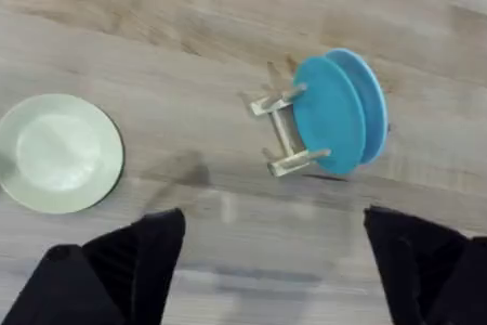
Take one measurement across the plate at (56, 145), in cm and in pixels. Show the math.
Physical span ≈ 11.3 cm
Edge pixels: (56, 94), (56, 212)
Span in the image = 212 - 94 = 118 px
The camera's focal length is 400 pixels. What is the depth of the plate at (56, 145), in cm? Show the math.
Depth = focal length · physical span / span in the image = 400 · 11.3 / 118 = 38.3 cm
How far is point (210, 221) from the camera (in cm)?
42.0
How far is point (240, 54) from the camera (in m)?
0.426
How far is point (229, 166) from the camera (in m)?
0.424
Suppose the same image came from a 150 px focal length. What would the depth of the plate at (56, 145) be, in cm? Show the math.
Depth = focal length · physical span / span in the image = 150 · 11.3 / 118 = 14.4 cm
